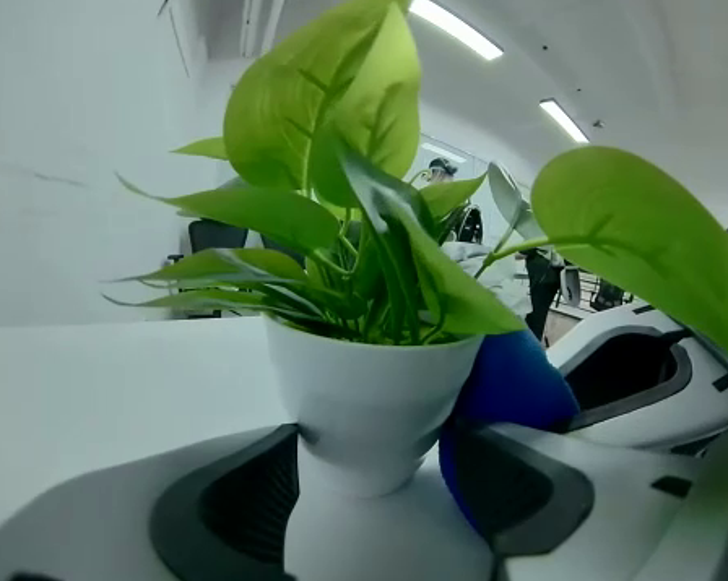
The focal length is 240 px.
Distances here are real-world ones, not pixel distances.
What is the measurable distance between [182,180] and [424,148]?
8.782ft

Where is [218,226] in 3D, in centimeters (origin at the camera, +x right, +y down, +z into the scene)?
(-127.1, -57.3, 197.4)

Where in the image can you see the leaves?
[338,106]

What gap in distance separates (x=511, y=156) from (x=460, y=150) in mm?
1248

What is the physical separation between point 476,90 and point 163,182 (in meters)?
3.975

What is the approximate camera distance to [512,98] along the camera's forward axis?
279.9 centimetres

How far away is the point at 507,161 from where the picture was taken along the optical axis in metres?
3.512

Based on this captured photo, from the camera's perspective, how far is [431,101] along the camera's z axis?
270.7 centimetres

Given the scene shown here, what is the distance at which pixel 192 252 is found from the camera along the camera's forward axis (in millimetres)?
1866

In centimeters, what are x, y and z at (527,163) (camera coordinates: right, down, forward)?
(295.1, -240.4, 374.1)

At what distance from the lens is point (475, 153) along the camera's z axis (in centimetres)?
318.4

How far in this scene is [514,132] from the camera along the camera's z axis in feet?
11.156

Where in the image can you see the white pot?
[364,385]

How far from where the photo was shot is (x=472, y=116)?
299.6cm

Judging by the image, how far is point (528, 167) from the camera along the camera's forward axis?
378.6 centimetres
